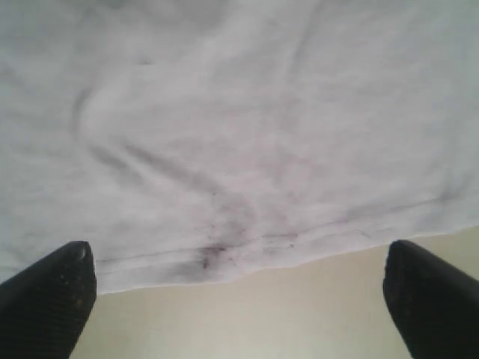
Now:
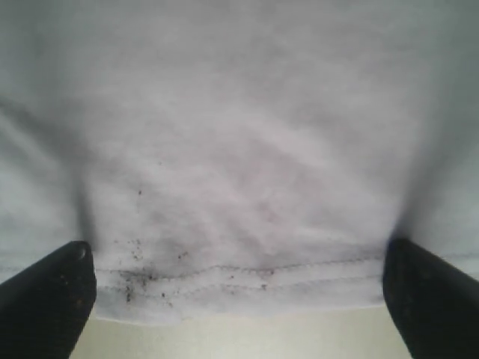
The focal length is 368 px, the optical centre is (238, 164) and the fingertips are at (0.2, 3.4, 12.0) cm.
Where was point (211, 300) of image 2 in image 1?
[258, 259]
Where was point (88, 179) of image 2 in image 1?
[179, 188]
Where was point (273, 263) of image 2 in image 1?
[296, 229]
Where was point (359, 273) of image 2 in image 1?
[350, 228]
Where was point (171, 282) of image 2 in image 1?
[234, 250]
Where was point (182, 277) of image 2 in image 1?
[241, 246]
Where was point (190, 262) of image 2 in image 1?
[245, 235]
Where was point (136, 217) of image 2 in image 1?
[211, 210]
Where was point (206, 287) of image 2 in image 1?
[255, 250]
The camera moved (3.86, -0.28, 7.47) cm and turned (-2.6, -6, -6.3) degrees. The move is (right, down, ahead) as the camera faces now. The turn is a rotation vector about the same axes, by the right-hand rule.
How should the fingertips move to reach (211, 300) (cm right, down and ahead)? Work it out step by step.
Same point in image 1: (258, 259)
Lens distortion: small
With the camera's turn undone = (258, 259) rotated by (2.6, 6, 6.3) degrees = (287, 246)
Disparity in x = 287 - 211 = 76 px
Pixels from centre = 287 - 238 = 49 px
Depth = (focal length * move right - pixels from centre * move ahead) / disparity = (368 * 3.86 - 49 * 7.47) / 76 = (1420.48 - 366.03) / 76 = 1054.45 / 76 = 13.9 cm
Right of the camera = (x - centre x) * depth / focal length = (211 - 238) * 13.9 / 368 = -1.0 cm
Down from the camera = (y - centre y) * depth / focal length = (300 - 164) * 13.9 / 368 = 5.1 cm
From the fingertips = (right, down, depth) - fingertips = (-1.0, 5.1, 13.9) - (0.2, 3.4, 12.0) = (-1.2, 1.7, 1.9) cm
Would closing now pinch that exact spot? no
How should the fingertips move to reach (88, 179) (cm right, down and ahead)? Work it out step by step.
Same point in image 1: (179, 188)
Lens distortion: small
With the camera's turn undone = (179, 188) rotated by (2.6, 6, 6.3) degrees = (217, 167)
Disparity in x = 217 - 88 = 129 px
Pixels from centre = 217 - 238 = -21 px
Depth = (focal length * move right - pixels from centre * move ahead) / disparity = (368 * 3.86 - (-21) * 7.47) / 129 = (1420.48 - (-156.87)) / 129 = 1577.35 / 129 = 12.2 cm
Right of the camera = (x - centre x) * depth / focal length = (88 - 238) * 12.2 / 368 = -5.0 cm
Down from the camera = (y - centre y) * depth / focal length = (179 - 164) * 12.2 / 368 = 0.5 cm
From the fingertips = (right, down, depth) - fingertips = (-5.0, 0.5, 12.2) - (0.2, 3.4, 12.0) = (-5.2, -2.9, 0.2) cm
Would closing now pinch that exact spot? no
